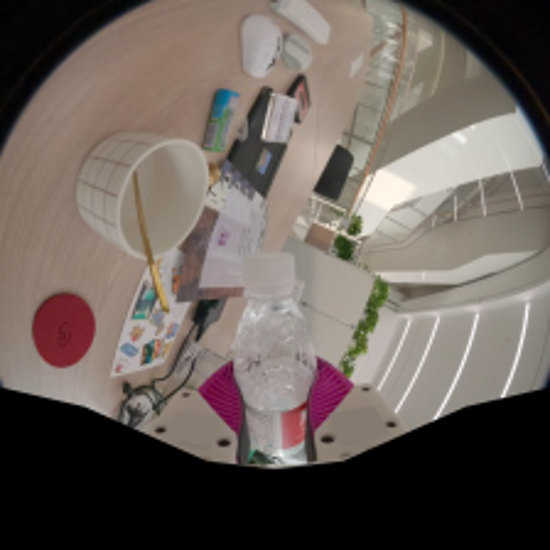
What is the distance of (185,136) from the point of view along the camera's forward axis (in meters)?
0.183

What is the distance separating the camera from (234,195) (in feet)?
1.059

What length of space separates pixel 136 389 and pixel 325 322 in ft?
8.571

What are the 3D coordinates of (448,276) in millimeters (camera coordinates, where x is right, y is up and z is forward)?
(4390, -62, 4145)

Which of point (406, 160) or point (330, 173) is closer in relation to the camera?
point (330, 173)

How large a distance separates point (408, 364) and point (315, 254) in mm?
5613

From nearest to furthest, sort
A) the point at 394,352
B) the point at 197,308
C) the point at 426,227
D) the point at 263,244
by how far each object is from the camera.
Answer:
the point at 197,308, the point at 263,244, the point at 426,227, the point at 394,352

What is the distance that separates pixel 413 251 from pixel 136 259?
6.267 metres

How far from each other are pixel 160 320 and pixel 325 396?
28.2cm

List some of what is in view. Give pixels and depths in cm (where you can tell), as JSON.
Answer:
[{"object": "red disc", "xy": [62, 322]}, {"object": "bottle", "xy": [273, 344], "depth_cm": 10.4}, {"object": "bucket", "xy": [153, 197], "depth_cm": 15.4}, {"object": "green plant", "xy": [369, 320], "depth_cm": 268.9}, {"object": "table", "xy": [99, 259], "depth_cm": 15.2}]

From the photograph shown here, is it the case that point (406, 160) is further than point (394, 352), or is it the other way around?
point (394, 352)

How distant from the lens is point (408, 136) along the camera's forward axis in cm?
258.0

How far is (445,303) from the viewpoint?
15.271ft

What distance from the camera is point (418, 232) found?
182.16 inches

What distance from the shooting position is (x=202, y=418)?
0.245ft

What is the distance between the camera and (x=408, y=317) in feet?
21.843

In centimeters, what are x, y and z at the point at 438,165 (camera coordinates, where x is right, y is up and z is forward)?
(287.2, 191.7, 255.8)

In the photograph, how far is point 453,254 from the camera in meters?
3.896
